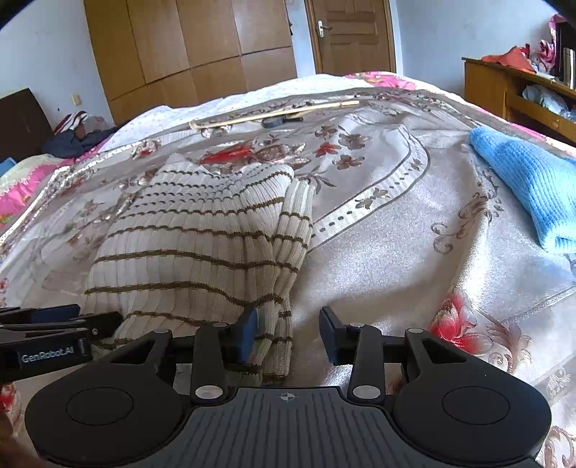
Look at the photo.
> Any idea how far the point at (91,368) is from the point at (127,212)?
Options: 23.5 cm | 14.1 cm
23.5 cm
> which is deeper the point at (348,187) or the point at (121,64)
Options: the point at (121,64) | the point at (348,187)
the point at (121,64)
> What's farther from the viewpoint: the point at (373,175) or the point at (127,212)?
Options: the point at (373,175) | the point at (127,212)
the point at (373,175)
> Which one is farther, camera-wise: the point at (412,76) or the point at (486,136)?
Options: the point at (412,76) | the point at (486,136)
the point at (412,76)
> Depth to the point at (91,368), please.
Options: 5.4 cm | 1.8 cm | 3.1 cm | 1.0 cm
5.4 cm
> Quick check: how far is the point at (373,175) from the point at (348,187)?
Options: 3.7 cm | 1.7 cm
3.7 cm
